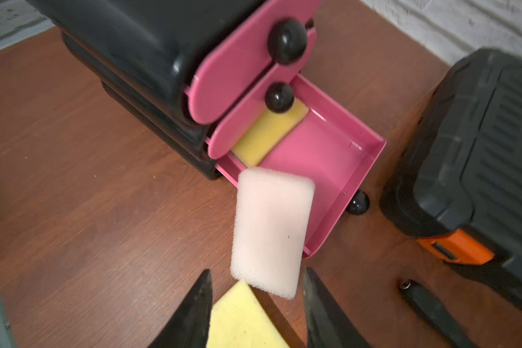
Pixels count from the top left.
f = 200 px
Tell me which is farther from the gripper's fingertips, the yellow sponge at 273,125 or the pale sponge at 275,195.
The yellow sponge.
Determine which of the pink plastic drawer at 331,150 and the round black knob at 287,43 is closer to the gripper's fingertips and name it.
The round black knob.
